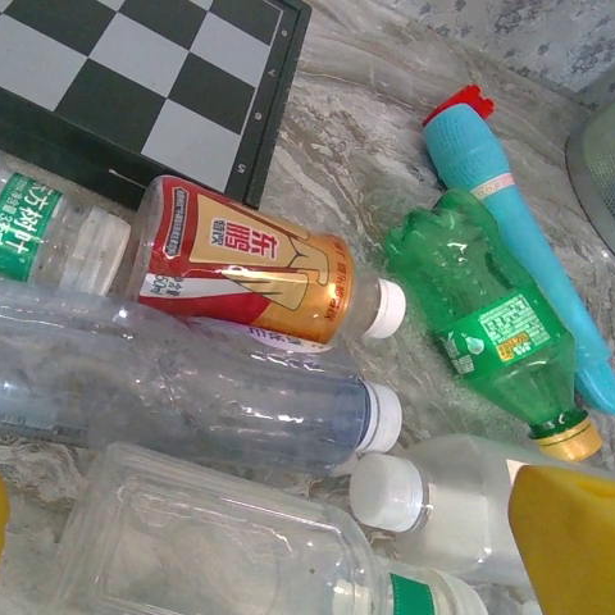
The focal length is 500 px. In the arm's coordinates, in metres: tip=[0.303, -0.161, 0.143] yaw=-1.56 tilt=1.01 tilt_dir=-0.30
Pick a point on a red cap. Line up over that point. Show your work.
Red cap: at (474, 90)
Spot straight below the gripper: (154, 526)
Error right in the picture ≈ 0.242 m
Error up in the picture ≈ 0.338 m
Picture right, in the arm's axes = (cos(yaw), sin(yaw)) = (cos(-1.56), sin(-1.56)) = (0.011, -1.000)
Picture up, in the arm's axes = (-sin(yaw), cos(yaw)) = (1.000, 0.011)
Move = error right × picture right + error up × picture up = 0.242 × (0.011, -1.000) + 0.338 × (1.000, 0.011) = (0.341, -0.238) m
New position = tip + move = (0.303, -0.161) + (0.341, -0.238) = (0.644, -0.399) m
Distance to move = √(0.341² + (-0.238)²) = 0.416 m
Lined up to begin with (within 0.02 m)? 0.416 ≥ 0.02, so no
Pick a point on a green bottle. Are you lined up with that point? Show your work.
Green bottle: at (493, 323)
Spot straight below the gripper: (154, 526)
Error right in the picture ≈ 0.172 m
Error up in the picture ≈ 0.103 m
Picture right, in the arm's axes = (cos(yaw), sin(yaw)) = (cos(-1.56), sin(-1.56)) = (0.011, -1.000)
Picture up, in the arm's axes = (-sin(yaw), cos(yaw)) = (1.000, 0.011)
Move = error right × picture right + error up × picture up = 0.172 × (0.011, -1.000) + 0.103 × (1.000, 0.011) = (0.105, -0.171) m
New position = tip + move = (0.303, -0.161) + (0.105, -0.171) = (0.408, -0.332) m
Distance to move = √(0.105² + (-0.171)²) = 0.201 m
Lined up (within 0.02 m)? 0.201 ≥ 0.02, so no
